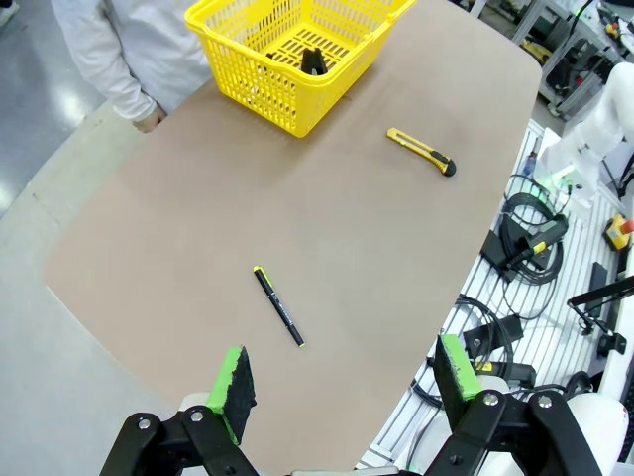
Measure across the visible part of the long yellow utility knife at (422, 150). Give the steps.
Real size: about 14.6 cm
Edge pixels: (390, 128), (455, 172)
Size in pixels = sqrt((455 - 390)^2 + (172 - 128)^2) = 78 px
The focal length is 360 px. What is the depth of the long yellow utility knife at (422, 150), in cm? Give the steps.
Distance from the camera = focal length * real size / size in pixels = 360 * 14.6 / 78 = 67.4 cm
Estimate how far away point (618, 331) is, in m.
0.681
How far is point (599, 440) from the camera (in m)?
0.286
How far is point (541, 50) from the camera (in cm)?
202.3
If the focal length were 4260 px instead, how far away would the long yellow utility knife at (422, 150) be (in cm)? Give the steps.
Distance from the camera = focal length * real size / size in pixels = 4260 * 14.6 / 78 = 797.4 cm
